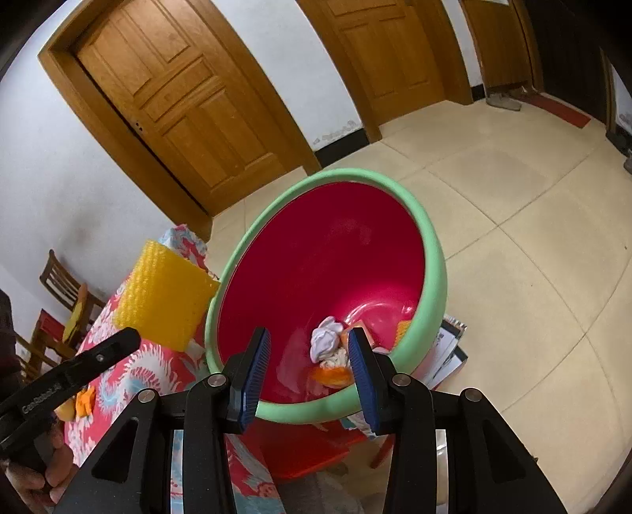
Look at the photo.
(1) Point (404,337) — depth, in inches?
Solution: 5.4
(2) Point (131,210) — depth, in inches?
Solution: 48.8
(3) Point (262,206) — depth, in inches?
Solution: 57.8
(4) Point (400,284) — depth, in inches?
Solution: 14.7
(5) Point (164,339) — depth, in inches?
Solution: 6.5
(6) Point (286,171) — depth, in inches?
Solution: 62.4
